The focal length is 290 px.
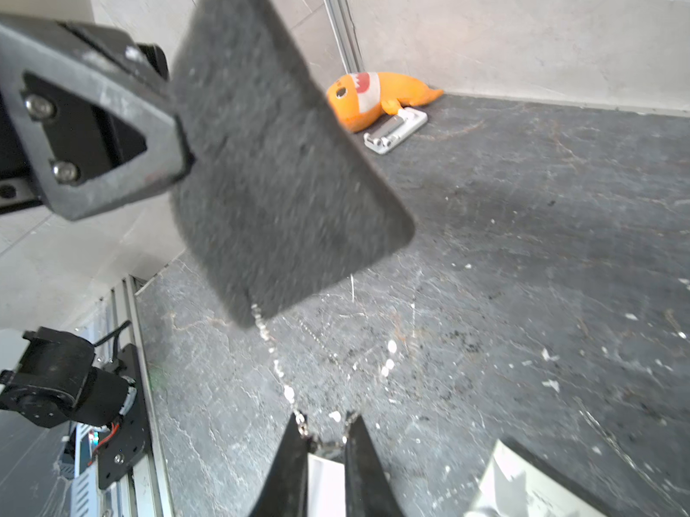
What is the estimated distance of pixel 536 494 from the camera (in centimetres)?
21.3

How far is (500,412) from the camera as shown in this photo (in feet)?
0.842

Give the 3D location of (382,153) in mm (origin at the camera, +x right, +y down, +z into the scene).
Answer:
(66, -178, 529)

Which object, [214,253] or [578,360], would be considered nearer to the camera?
[214,253]

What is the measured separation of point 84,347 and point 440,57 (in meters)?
0.727

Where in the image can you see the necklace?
(277, 368)

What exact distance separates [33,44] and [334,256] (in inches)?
4.15

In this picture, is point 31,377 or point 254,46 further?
point 31,377

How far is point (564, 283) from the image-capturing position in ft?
0.978

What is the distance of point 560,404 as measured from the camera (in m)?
0.246

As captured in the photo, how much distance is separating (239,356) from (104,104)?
14.13 inches

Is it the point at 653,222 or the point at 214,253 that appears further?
the point at 653,222

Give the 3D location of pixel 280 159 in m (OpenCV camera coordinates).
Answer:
(-0.017, -0.025, 0.076)

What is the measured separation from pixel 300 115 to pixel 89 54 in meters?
0.077

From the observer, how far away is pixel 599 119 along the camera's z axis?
39.8 centimetres

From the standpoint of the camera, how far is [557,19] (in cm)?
40.9

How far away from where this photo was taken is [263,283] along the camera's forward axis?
0.095m

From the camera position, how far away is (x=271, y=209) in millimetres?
83
